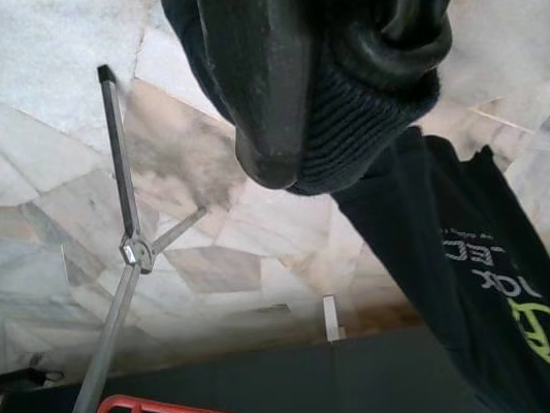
[request] Report the depth difference of the point at [289, 254] with respect to the point at [240, 14]. I need it in inches. Answer in a sentence.
[reply] Relative to the point at [240, 14], the point at [289, 254] is further back by 47.8 in.
[request] Report the depth difference of the point at [98, 27] with respect to the point at [298, 20]. I need it in inches. Answer in a sentence.
[reply] Relative to the point at [298, 20], the point at [98, 27] is further back by 28.5 in.
[request] Report the depth difference of the point at [251, 224] with respect to the point at [331, 154]. I need it in inches. Answer in a sentence.
[reply] Relative to the point at [331, 154], the point at [251, 224] is further back by 43.5 in.
[request] How far from the camera would you say the point at [79, 282] is, in inches? Answer in a sentence.
[reply] The point at [79, 282] has a depth from the camera of 53.4 in.
[request] how far the point at [240, 14] from the point at [98, 27]
I need it in inches. Answer in a sentence.
[reply] distance from the point at [240, 14] to the point at [98, 27] is roughly 33.4 in
[request] How far is the point at [289, 254] to the point at [79, 282], in inches? Answer in a sentence.
[reply] The point at [79, 282] lies at a distance from the point at [289, 254] of about 26.9 in.
